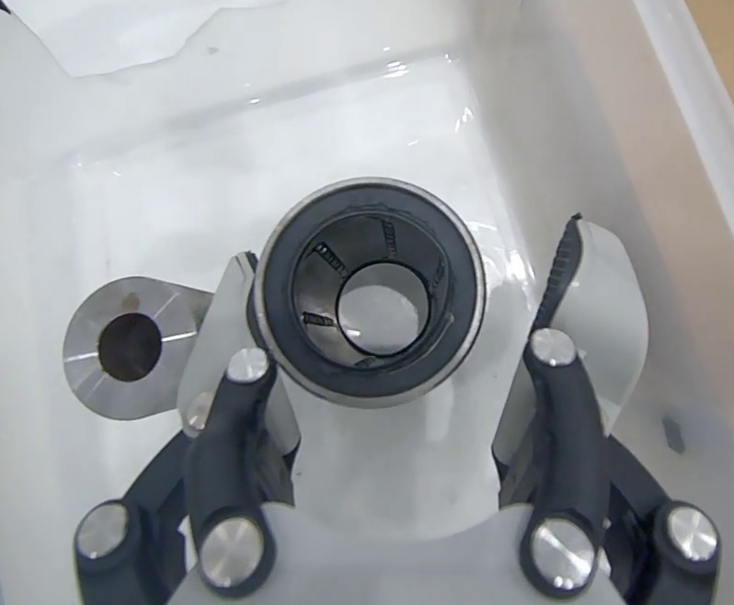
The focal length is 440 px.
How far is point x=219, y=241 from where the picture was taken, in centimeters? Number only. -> 18
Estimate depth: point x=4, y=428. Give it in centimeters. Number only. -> 18
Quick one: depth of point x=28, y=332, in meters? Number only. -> 0.18
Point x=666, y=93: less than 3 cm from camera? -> No
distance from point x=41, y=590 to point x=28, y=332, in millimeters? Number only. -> 95
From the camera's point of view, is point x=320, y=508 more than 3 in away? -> Yes
